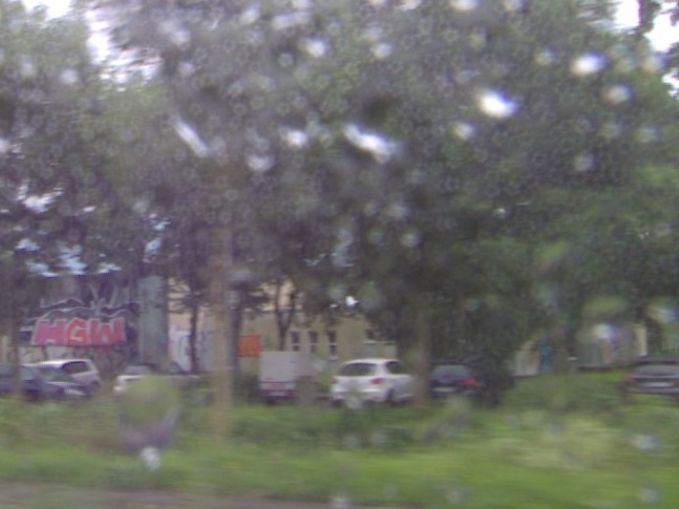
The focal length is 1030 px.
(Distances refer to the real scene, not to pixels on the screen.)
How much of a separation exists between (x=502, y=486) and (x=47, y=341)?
37849mm

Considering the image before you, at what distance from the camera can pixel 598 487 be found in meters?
10.4

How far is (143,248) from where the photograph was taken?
37.9m

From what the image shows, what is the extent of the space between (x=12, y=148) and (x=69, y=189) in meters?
1.54

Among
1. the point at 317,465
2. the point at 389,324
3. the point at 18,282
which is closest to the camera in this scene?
the point at 317,465

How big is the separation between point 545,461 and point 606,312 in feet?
84.7

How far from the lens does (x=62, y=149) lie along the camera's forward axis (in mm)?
22100

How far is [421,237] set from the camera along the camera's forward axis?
58.1 ft

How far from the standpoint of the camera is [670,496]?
9.80 m

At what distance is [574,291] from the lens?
36.0 meters

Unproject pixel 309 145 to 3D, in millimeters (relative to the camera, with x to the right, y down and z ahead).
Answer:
(-414, -1264, 12895)

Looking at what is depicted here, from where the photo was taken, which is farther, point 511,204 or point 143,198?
point 511,204

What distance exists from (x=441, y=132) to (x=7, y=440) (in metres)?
8.19

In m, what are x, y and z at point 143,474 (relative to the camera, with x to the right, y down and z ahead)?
(-2.26, 2.46, 11.68)

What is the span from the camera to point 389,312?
35256 millimetres

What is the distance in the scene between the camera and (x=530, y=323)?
3562cm

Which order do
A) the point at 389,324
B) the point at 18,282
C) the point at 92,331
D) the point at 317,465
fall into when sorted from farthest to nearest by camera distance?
the point at 92,331, the point at 389,324, the point at 18,282, the point at 317,465

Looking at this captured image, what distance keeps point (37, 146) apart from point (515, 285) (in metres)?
18.7

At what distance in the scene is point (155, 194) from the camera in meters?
12.0

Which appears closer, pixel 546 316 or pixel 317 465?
pixel 317 465

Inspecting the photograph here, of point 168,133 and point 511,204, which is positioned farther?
point 511,204

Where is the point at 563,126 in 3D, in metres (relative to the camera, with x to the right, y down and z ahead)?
(3.60, -2.02, 18.79)

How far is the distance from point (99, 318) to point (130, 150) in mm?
33771
